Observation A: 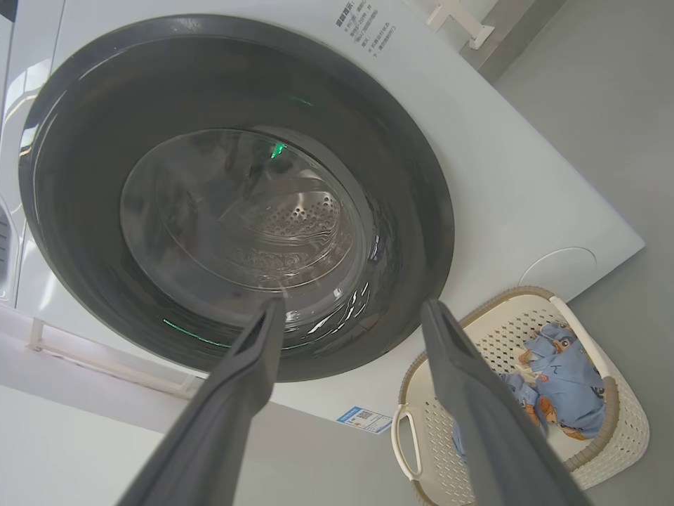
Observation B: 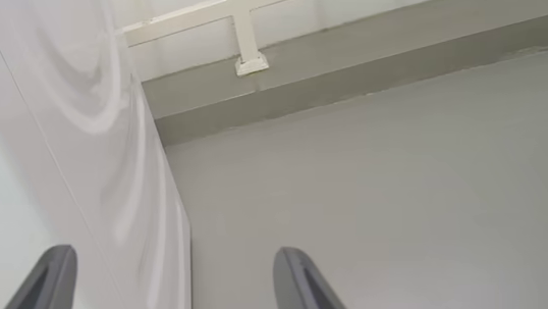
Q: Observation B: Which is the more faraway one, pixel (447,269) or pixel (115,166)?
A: That would be pixel (447,269).
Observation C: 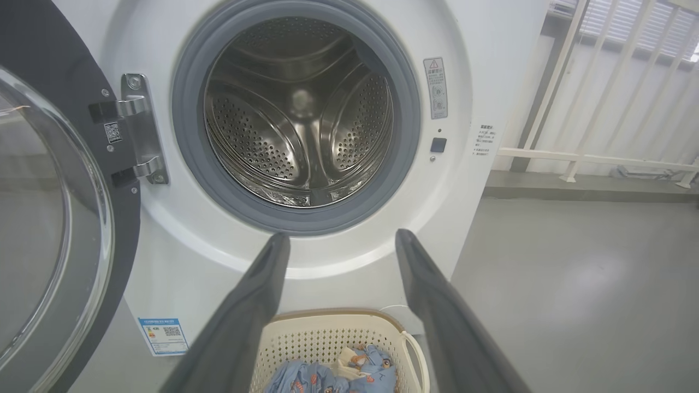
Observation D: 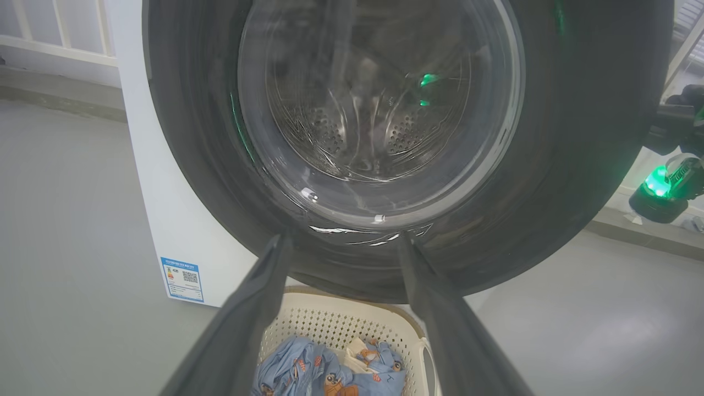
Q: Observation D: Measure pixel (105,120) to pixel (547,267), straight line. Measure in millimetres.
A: It comes to 1954 mm.
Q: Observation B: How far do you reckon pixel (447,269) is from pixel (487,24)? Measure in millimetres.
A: Close to 640 mm.
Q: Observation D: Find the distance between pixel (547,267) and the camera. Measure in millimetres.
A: About 982 mm from the camera.
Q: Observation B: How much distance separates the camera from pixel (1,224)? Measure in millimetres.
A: It's about 288 mm away.
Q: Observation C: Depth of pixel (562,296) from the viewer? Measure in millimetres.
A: Maybe 829 mm.
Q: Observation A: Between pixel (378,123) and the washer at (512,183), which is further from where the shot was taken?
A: The washer at (512,183) is the more distant one.
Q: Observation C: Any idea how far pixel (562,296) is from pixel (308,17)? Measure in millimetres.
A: Straight line: 1019 mm.
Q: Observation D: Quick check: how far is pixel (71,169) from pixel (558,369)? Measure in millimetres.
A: Roughly 1530 mm.
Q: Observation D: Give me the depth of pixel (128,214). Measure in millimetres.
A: Around 735 mm.
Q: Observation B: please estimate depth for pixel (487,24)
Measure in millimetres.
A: I'd say 1158 mm.
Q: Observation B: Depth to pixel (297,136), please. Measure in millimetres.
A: It's 1082 mm away.
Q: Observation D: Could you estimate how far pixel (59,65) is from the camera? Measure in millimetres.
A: Estimated at 1183 mm.
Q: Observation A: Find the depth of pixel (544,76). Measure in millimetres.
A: Around 884 mm.
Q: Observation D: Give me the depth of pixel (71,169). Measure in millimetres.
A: It's 841 mm away.
